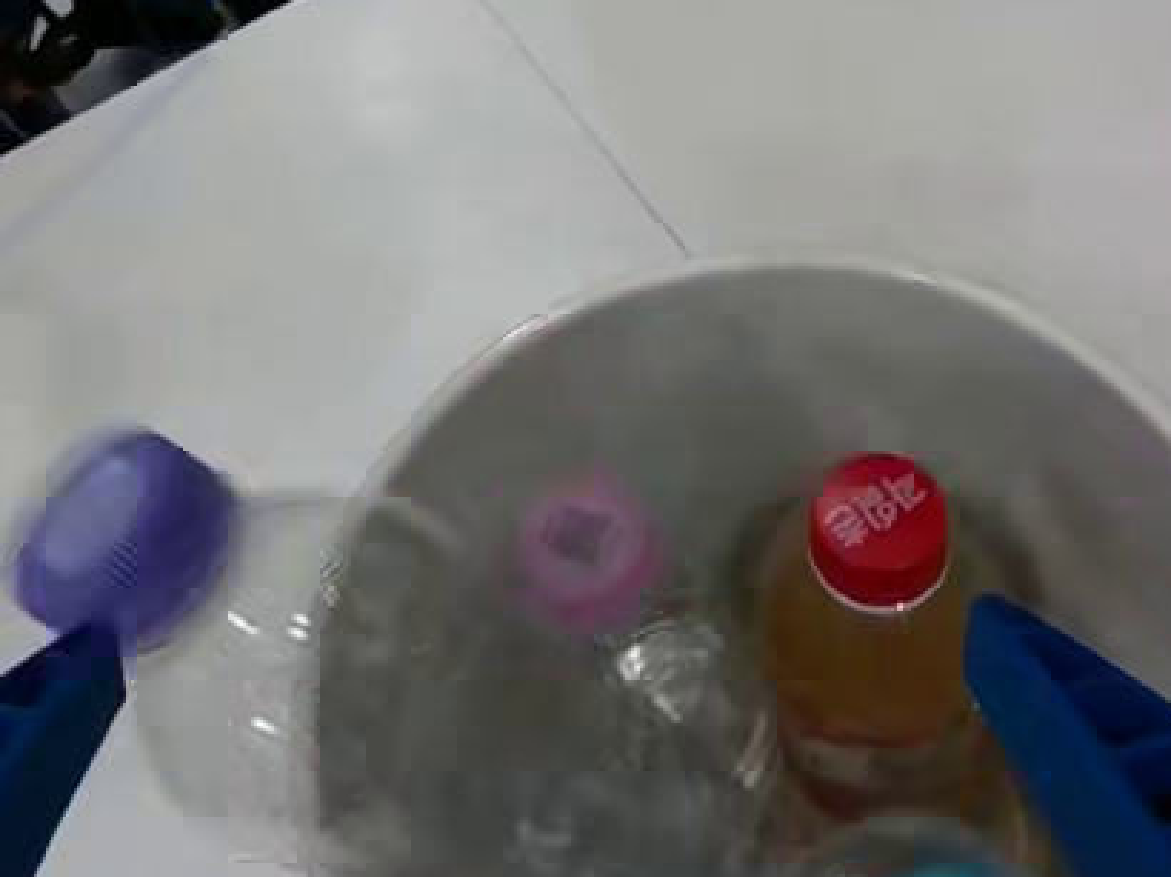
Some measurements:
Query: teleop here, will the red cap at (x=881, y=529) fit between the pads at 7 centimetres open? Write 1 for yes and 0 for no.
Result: 1
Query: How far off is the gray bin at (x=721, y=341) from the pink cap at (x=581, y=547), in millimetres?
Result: 74 millimetres
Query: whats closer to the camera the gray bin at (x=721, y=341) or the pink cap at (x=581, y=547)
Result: The pink cap
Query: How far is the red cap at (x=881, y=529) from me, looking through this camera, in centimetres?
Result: 25.4 centimetres
